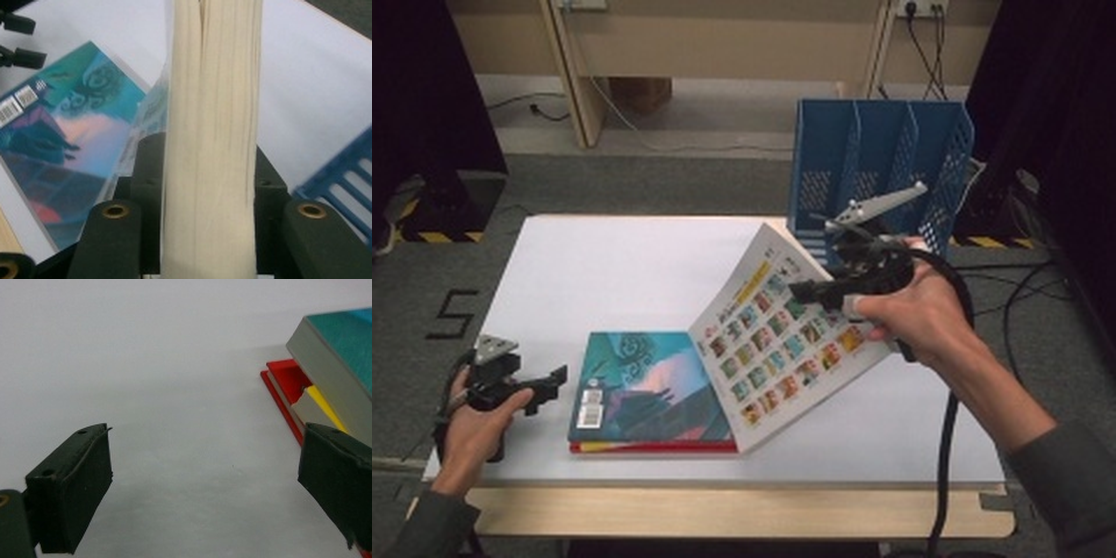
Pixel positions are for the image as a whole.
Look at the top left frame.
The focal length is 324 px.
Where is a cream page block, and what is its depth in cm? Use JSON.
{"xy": [214, 107], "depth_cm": 7.7}
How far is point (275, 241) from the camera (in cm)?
7.9
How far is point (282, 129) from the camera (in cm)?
38.2
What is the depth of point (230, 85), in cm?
7.8
